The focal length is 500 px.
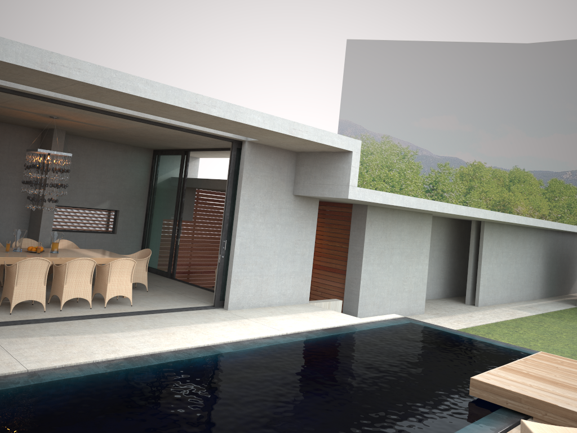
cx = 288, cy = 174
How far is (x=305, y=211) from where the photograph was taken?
1094 cm

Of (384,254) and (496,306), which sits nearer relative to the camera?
(384,254)

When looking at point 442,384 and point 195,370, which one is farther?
point 442,384

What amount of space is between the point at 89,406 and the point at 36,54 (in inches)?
147

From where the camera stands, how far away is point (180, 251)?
48.7 ft

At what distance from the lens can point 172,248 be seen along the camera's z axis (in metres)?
12.4

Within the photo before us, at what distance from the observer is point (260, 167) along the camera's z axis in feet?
32.7

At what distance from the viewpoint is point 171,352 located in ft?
21.5

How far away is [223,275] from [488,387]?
5.28 m

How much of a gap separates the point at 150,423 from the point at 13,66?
13.1ft

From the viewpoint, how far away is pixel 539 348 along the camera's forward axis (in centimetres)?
1177

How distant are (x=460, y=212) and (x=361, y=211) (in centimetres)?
260

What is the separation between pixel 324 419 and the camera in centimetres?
493

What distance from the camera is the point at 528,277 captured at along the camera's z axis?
813 inches

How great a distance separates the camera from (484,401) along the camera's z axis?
5.93 meters

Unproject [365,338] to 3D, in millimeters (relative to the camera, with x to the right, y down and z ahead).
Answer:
(1301, 2770, 8422)

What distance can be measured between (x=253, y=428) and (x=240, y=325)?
3.88 m

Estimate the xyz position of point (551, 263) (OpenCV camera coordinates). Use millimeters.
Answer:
(12026, 4030, 22732)

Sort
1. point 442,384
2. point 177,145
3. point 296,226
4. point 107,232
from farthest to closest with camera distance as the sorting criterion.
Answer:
point 107,232
point 177,145
point 296,226
point 442,384

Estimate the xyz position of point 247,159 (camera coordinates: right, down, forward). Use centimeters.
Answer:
(-81, -29, 971)

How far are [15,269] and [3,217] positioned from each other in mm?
4140

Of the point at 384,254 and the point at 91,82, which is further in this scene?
the point at 384,254

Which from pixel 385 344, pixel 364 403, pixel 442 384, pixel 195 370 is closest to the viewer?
pixel 364 403
